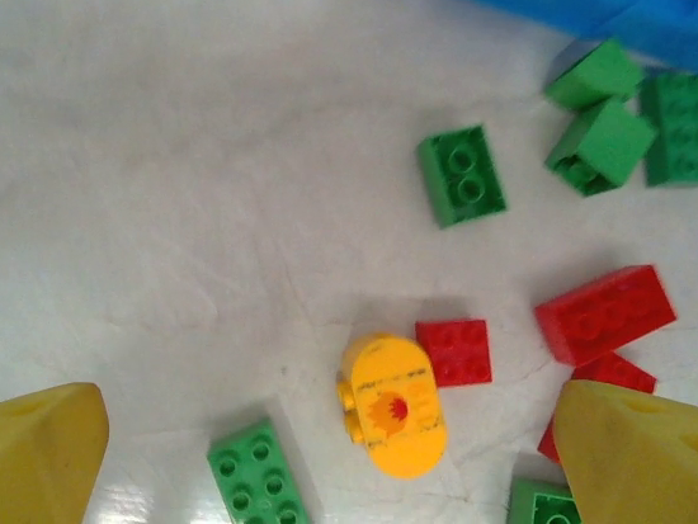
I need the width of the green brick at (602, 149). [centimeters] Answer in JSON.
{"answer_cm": 4.2}

